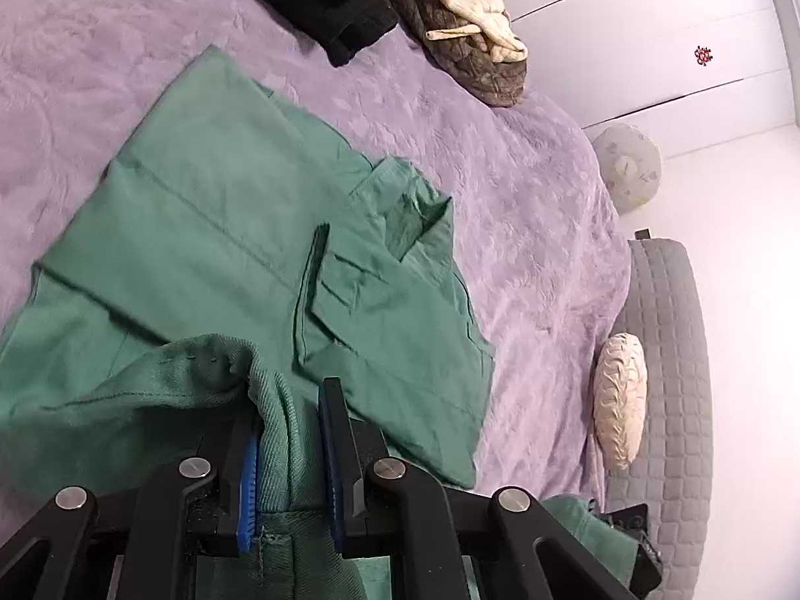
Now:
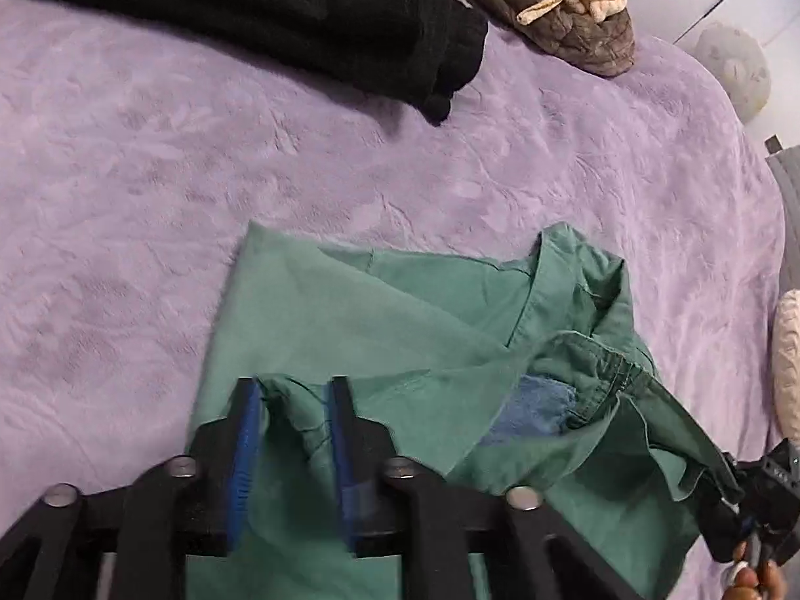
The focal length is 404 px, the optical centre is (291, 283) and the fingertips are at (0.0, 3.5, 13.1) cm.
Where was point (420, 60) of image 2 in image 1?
[339, 12]
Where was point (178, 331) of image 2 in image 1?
[142, 84]
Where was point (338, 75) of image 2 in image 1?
[283, 9]
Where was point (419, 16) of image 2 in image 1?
out of view
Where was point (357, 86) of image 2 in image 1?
[291, 21]
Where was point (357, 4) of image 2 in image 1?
out of view
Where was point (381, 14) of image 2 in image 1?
out of view
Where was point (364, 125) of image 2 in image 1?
[289, 39]
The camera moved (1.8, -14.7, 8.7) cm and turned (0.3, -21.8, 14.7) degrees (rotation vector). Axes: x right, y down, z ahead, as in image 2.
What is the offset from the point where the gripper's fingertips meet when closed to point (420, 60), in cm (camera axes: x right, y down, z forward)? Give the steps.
In image 1: (339, 12)
Lens distortion: too large to triangulate
Estimated depth ~ 23.1 cm
Right of the camera ~ 8.6 cm
Down from the camera ~ -14.9 cm
From the fingertips = (right, down, depth) - fingertips = (8.6, -14.9, 23.1) - (0.0, 3.5, 13.1) = (8.6, -18.4, 10.0) cm
Would closing now pinch that exact spot? no
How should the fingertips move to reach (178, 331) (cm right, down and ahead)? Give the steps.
In image 1: (142, 84)
Lens distortion: too large to triangulate
Estimated depth ~ 19.2 cm
Right of the camera ~ -5.6 cm
Down from the camera ~ 2.3 cm
From the fingertips = (right, down, depth) - fingertips = (-5.6, 2.3, 19.2) - (0.0, 3.5, 13.1) = (-5.6, -1.2, 6.1) cm
Would closing now pinch that exact spot? no
